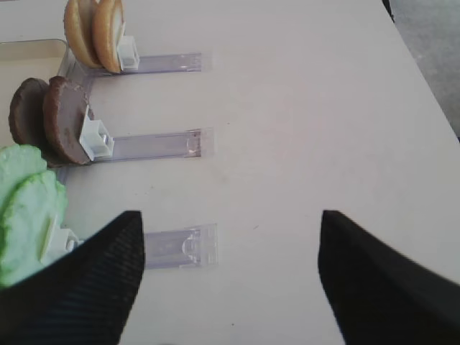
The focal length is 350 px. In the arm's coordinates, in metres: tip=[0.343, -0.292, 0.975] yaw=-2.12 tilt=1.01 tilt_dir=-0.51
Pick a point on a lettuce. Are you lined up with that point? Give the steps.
Lettuce: pixel (29, 208)
Going straight down, the gripper lands at: (244, 340)
Gap right in the picture ~ -0.159 m
Gap up in the picture ~ 0.076 m
Picture right, in the arm's axes = (cos(yaw), sin(yaw)) = (cos(-2.12), sin(-2.12)) = (-0.522, -0.853)
Picture up, in the arm's axes = (-sin(yaw), cos(yaw)) = (0.853, -0.522)
Move = gap right * picture right + gap up * picture up = -0.159 * (-0.522, -0.853) + 0.076 * (0.853, -0.522) = (0.148, 0.096) m
Goal = tip + move = (0.343, -0.292) + (0.148, 0.096) = (0.491, -0.196) m
Distance to move = sqrt(0.148**2 + 0.096**2) = 0.176 m
Lined up (within 0.02 m)? 0.176 >= 0.02, so no
